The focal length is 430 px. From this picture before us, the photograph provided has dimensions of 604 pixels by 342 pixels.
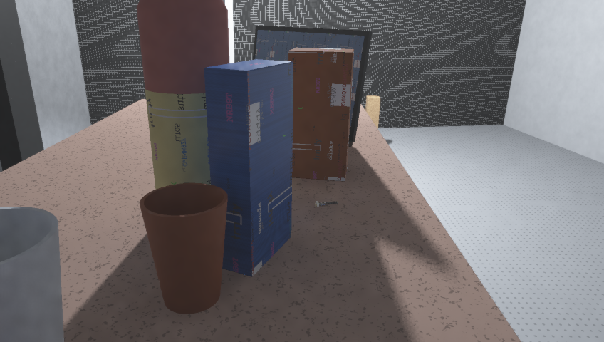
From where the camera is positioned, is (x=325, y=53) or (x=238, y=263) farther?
(x=325, y=53)

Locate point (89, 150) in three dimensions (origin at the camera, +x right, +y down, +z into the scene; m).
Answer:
(-0.371, -0.035, 0.746)

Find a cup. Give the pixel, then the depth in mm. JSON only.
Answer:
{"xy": [186, 243], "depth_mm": 316}

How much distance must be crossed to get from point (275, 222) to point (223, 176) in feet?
0.265

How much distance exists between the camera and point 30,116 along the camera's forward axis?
6.367 feet

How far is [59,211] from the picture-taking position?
0.516m

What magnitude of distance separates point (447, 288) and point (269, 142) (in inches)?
8.17

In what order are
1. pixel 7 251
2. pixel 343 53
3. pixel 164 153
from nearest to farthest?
pixel 7 251 → pixel 164 153 → pixel 343 53

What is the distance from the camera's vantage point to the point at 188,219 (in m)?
0.307

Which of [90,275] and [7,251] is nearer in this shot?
[7,251]

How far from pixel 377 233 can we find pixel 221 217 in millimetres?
214

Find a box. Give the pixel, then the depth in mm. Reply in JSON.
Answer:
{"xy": [321, 112], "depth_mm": 600}

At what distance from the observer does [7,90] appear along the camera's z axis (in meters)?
1.782

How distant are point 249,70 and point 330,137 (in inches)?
11.39

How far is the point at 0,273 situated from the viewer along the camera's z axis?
0.696 feet

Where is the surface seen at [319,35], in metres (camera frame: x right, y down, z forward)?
(0.034, -0.264, 0.831)

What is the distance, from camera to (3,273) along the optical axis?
21.4 cm

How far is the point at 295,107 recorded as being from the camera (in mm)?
603

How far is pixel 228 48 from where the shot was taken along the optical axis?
1.437ft
